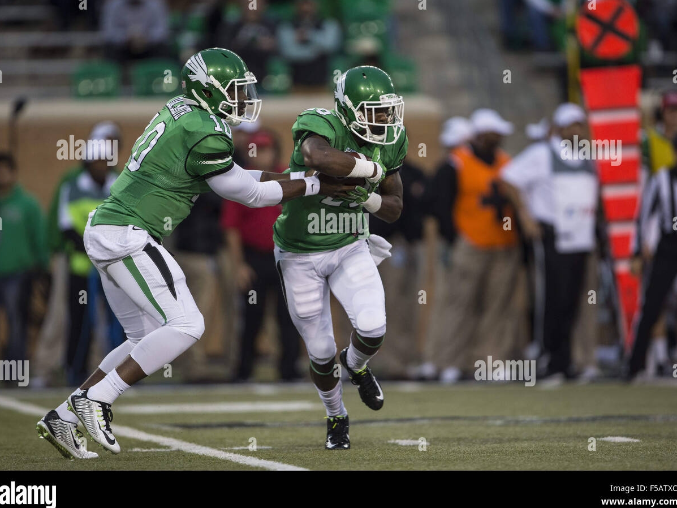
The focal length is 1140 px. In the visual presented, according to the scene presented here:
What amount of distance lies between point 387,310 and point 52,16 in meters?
7.04

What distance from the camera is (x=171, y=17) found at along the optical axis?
47.7 feet

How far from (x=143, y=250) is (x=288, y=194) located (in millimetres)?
740

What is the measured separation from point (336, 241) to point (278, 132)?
6579mm

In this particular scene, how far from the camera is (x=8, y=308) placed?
10.1 m

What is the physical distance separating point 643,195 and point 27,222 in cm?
536

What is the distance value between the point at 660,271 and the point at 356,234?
384cm

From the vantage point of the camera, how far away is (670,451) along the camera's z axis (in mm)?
5374

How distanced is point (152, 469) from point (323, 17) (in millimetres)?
10355

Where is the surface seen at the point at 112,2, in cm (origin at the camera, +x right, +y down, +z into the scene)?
(-265, -295, 1335)

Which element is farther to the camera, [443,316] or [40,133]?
[40,133]

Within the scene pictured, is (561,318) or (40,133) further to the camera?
(40,133)

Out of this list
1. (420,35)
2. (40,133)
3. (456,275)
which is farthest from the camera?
(420,35)

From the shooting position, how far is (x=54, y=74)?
45.6 ft

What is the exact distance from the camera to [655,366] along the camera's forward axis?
395 inches

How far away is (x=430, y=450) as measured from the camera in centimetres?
557

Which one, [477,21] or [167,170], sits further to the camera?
[477,21]

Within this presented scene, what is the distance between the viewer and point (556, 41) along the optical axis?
14.1m

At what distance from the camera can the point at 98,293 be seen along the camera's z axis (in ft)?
32.5

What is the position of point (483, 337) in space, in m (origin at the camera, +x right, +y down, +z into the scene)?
(1.30, 0.74, 10.16)

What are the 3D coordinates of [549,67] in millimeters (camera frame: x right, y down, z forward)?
(2640, -2332, 14236)

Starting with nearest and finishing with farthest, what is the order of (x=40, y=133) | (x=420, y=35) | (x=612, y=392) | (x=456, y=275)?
1. (x=612, y=392)
2. (x=456, y=275)
3. (x=40, y=133)
4. (x=420, y=35)

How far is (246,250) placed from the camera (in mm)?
10047
